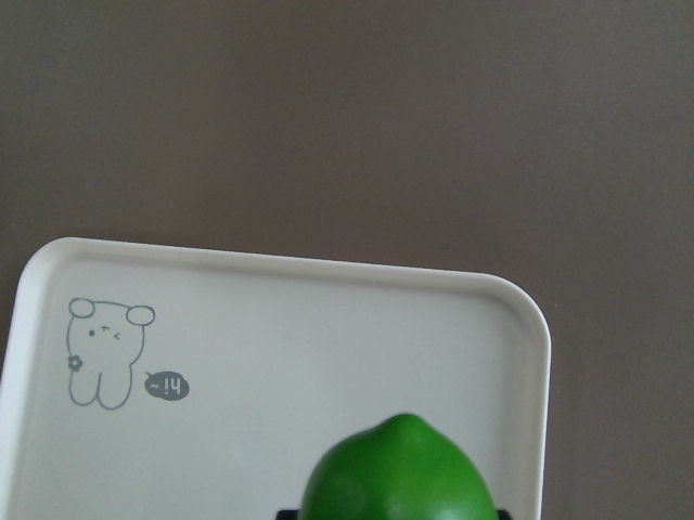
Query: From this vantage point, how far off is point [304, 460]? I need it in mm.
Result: Its depth is about 266 mm.
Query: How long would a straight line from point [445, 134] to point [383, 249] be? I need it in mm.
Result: Approximately 72 mm.
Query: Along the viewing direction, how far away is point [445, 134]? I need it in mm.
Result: I'd say 274 mm.
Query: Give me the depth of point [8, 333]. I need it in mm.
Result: Maybe 318 mm.
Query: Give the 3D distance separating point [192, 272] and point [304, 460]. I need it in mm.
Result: My estimate is 124 mm.
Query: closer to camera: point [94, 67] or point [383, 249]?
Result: Point [383, 249], it seems.
